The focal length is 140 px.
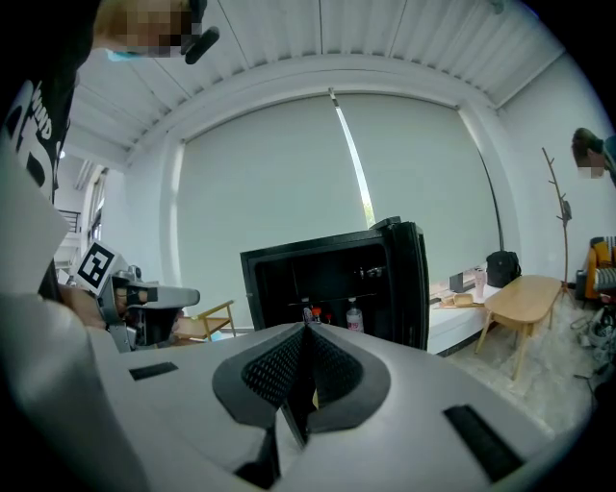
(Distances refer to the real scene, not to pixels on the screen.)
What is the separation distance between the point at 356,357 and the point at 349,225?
1.070m

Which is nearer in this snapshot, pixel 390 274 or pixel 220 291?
pixel 390 274

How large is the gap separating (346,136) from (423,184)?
0.798 metres

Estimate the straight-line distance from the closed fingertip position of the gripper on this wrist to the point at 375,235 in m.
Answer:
0.271

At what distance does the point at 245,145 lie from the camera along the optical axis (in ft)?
3.765

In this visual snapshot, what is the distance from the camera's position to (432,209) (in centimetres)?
101.0

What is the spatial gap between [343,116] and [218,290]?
6.406 ft

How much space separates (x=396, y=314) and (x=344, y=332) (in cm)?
29.3

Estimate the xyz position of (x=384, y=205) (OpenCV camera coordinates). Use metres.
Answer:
(0.598, -0.326, 1.045)

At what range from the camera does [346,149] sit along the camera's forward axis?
3.541ft

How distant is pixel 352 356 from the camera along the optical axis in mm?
60

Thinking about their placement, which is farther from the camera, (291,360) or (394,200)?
(394,200)

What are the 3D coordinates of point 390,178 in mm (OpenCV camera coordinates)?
(676, -566, 1046)

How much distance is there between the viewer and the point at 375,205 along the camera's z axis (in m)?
1.051

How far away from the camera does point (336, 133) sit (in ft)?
3.573

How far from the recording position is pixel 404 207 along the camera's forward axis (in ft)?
3.385

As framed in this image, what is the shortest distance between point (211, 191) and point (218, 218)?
295 millimetres

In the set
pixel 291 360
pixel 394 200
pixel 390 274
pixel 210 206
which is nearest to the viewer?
pixel 291 360

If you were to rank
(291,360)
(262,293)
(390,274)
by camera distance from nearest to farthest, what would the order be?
(291,360), (390,274), (262,293)

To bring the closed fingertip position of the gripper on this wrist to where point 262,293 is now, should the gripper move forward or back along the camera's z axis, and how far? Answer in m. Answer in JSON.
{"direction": "forward", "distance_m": 0.250}

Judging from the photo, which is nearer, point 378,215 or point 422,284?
point 422,284

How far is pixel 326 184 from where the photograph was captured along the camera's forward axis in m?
1.086

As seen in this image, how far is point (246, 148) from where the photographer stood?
114.5cm

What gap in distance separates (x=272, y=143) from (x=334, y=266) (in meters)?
1.211

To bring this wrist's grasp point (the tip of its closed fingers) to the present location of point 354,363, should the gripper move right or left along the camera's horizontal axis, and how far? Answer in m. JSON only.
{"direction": "right", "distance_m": 0.029}

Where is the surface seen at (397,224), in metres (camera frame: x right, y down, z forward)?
(0.179, -0.045, 0.263)

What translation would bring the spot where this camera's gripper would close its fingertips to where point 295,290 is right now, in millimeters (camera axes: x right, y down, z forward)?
(-49, 146, 530)
